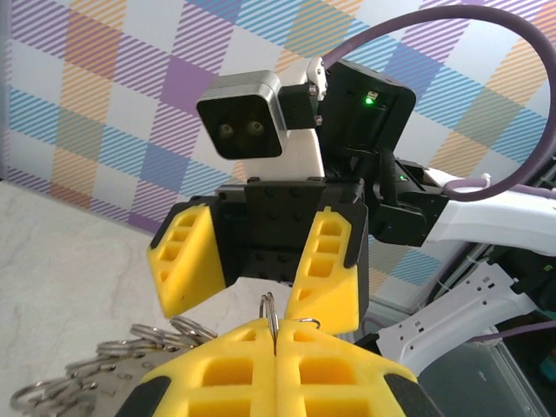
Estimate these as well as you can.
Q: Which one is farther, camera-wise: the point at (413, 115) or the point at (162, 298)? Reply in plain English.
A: The point at (413, 115) is farther.
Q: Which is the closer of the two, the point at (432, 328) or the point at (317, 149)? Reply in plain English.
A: That would be the point at (317, 149).
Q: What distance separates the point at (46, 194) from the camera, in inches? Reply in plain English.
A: Somewhere near 29.4 inches.
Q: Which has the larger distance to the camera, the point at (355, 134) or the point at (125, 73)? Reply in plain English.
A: The point at (125, 73) is the more distant one.
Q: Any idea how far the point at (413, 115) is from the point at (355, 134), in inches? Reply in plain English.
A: Roughly 17.7 inches in a straight line.
